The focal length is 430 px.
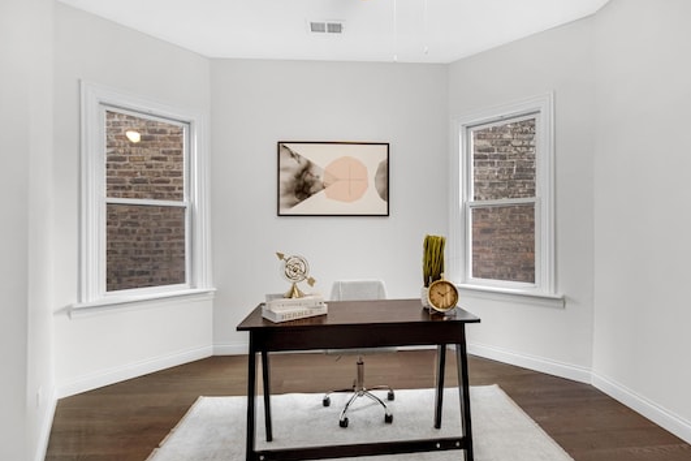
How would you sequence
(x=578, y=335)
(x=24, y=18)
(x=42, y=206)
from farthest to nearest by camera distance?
(x=578, y=335)
(x=42, y=206)
(x=24, y=18)

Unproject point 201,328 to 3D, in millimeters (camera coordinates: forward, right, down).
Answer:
(4108, -1348, 926)

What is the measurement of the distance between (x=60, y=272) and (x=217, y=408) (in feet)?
5.11

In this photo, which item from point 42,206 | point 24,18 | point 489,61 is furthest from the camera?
point 489,61

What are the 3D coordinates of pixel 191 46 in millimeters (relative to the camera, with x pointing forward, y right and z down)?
(4019, -1365, -1642)

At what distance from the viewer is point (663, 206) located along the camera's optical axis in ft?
8.44

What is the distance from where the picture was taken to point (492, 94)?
396cm

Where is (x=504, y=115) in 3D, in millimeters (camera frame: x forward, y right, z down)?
(3875, 1434, -1034)

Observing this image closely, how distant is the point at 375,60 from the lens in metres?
4.26

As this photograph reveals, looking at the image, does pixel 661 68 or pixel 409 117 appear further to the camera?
pixel 409 117

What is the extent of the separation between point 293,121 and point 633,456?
3672mm

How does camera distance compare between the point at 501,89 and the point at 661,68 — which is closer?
the point at 661,68

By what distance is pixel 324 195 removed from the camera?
13.9ft

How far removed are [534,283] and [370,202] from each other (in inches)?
66.2

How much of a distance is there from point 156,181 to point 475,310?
123 inches

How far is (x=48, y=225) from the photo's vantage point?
292 cm

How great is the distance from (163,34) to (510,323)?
3.91 m

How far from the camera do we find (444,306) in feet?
6.87

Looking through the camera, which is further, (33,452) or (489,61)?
(489,61)

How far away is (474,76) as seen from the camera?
410 centimetres

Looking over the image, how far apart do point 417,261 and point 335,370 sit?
1.34 metres

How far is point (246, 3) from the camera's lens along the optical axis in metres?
3.31

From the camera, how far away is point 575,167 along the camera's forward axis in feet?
11.2
